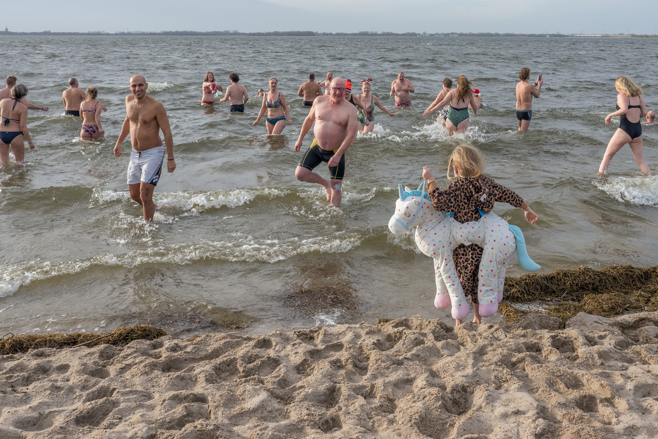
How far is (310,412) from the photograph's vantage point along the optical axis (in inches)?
109

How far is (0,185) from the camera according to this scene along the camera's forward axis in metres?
8.64

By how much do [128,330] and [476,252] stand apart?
2966mm

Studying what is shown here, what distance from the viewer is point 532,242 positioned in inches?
248

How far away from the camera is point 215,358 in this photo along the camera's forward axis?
135 inches

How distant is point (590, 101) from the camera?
1939 centimetres

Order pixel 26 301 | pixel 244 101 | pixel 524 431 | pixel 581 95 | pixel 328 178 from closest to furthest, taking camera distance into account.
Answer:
pixel 524 431
pixel 26 301
pixel 328 178
pixel 244 101
pixel 581 95

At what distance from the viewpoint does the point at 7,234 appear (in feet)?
21.4

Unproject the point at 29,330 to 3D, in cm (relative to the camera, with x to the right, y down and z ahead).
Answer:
(-282, 105, 435)

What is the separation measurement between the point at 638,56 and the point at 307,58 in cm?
3920

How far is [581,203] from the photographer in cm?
790

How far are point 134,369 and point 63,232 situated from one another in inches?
167

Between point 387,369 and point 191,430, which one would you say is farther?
point 387,369

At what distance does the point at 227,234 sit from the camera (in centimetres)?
666

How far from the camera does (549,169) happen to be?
33.0 ft

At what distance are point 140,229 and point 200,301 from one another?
2.45 meters

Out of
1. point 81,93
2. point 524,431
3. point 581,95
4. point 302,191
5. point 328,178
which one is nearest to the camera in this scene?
point 524,431

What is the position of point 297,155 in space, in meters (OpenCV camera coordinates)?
(-0.75, -1.52, 11.01)

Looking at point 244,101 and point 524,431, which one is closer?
point 524,431

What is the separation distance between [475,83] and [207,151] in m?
18.4

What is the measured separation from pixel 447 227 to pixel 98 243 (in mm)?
4812

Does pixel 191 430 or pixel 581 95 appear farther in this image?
pixel 581 95

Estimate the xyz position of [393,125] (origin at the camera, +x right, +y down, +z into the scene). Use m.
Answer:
(1.97, -2.87, 14.27)
